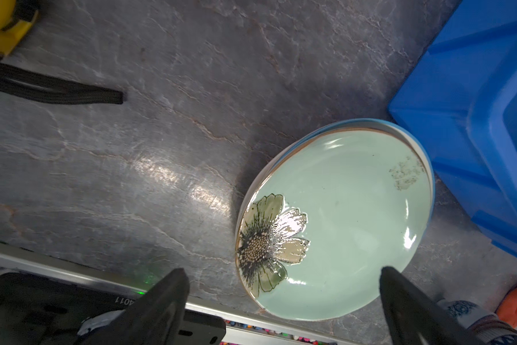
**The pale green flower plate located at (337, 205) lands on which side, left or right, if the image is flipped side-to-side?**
left

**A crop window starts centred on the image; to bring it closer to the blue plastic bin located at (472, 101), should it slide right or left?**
right

